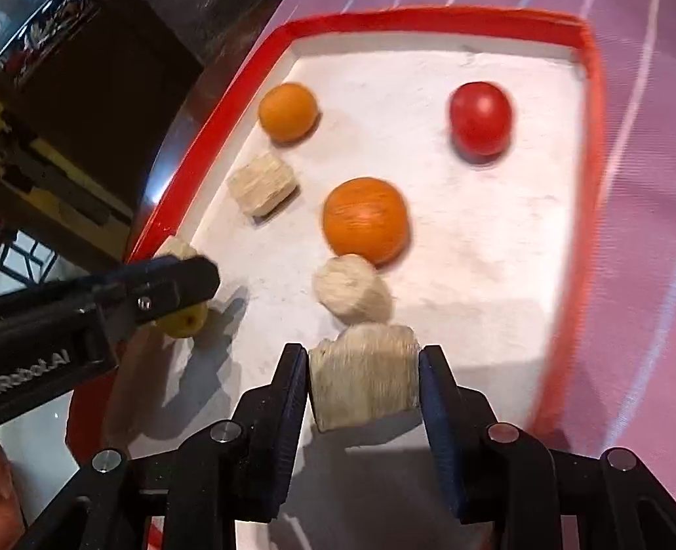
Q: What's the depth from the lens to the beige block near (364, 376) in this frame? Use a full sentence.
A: From the look of it, the beige block near (364, 376) is 4.6 inches from the camera.
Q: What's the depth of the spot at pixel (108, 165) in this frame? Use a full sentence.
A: From the look of it, the spot at pixel (108, 165) is 38.8 inches from the camera.
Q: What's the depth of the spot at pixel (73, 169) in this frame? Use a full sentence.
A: From the look of it, the spot at pixel (73, 169) is 36.6 inches from the camera.
